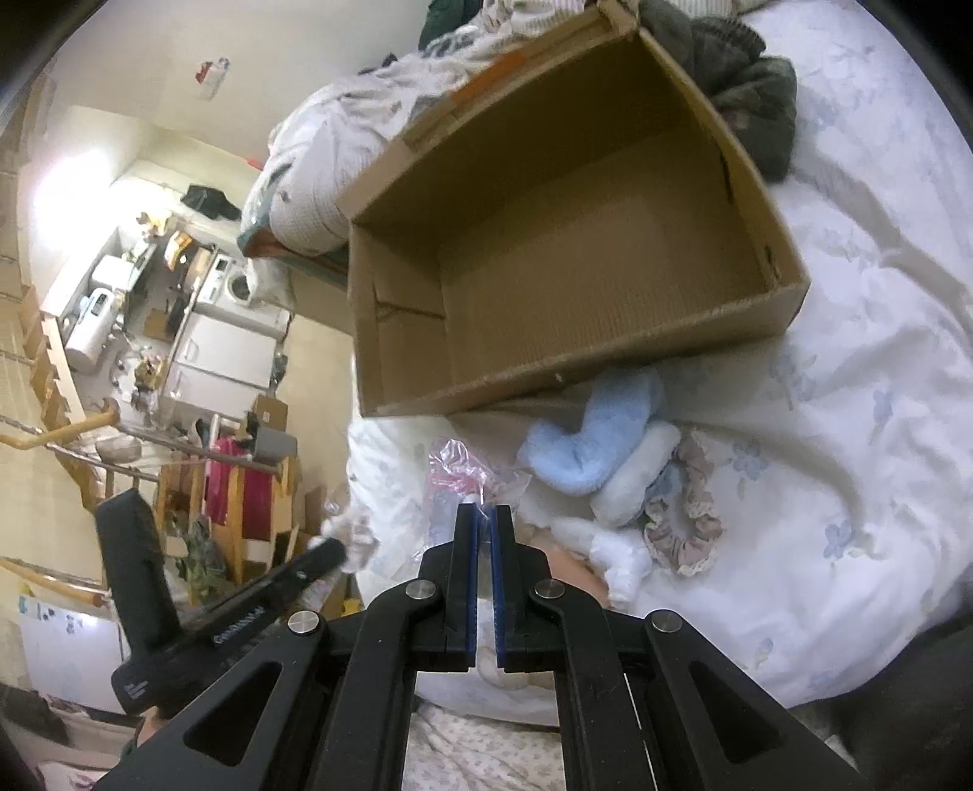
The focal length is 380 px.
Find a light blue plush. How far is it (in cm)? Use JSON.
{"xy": [579, 462], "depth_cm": 18.7}
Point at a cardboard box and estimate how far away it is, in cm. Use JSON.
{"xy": [572, 215], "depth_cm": 25.9}
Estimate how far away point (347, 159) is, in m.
0.464
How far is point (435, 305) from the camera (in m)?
0.345
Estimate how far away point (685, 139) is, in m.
0.187
